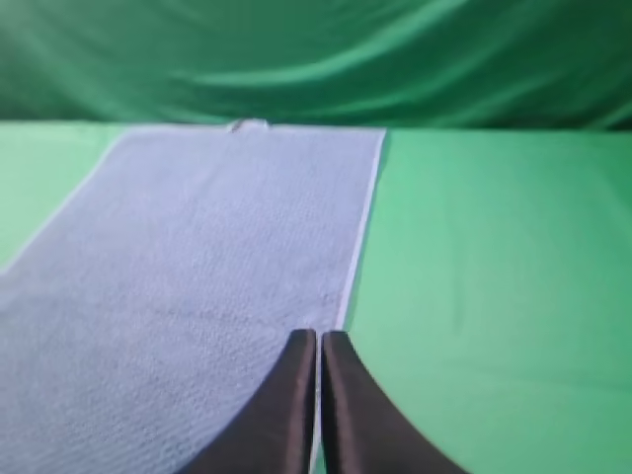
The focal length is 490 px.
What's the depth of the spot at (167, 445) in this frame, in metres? 0.379
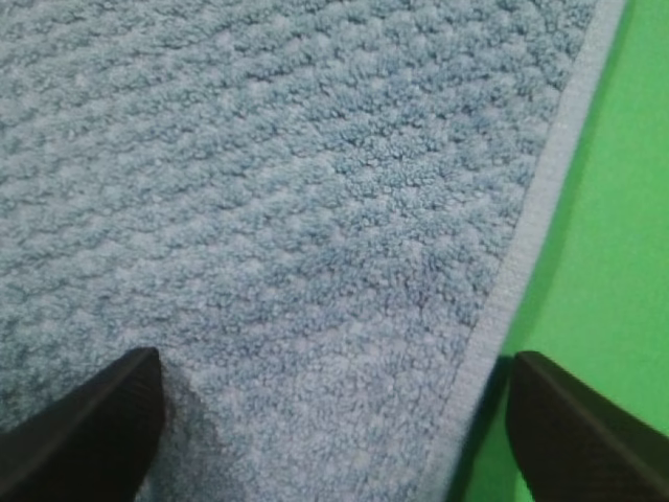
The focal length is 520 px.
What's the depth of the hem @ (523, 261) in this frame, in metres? 0.133
